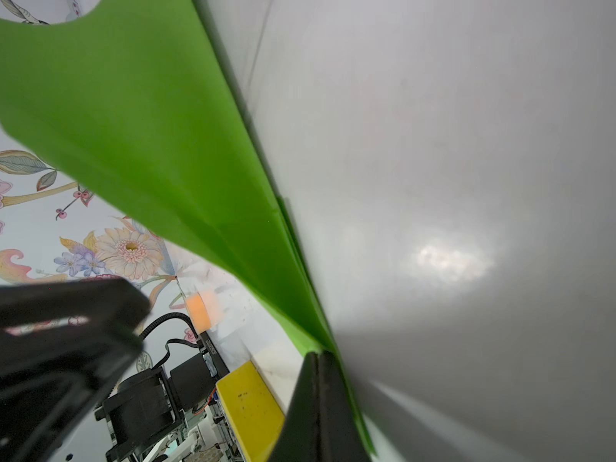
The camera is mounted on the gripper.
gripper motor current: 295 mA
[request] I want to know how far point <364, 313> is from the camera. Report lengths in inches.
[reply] It's 2.8 inches away.
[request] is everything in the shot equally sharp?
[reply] no, the dark gripper part at the left edge looks blurry because it's so close to the camera.
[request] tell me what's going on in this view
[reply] dark gripper fingers are right up by a bright green sheet that's partly lifted off a smooth pale surface. behind it there's a wall with a colorful flower pattern, plus a yellow block-like object and some black equipment with cables.
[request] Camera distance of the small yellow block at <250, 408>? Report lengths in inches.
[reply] I'd estimate 7.5 inches.
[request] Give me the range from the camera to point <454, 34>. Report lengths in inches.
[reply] Maybe 1.3 inches.
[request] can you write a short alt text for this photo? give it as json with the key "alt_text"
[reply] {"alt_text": "a green sheet on a pale surface next to dark gripper fingers, with a floral wall behind"}
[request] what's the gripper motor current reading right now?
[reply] the gripper motor current is 295 mA.
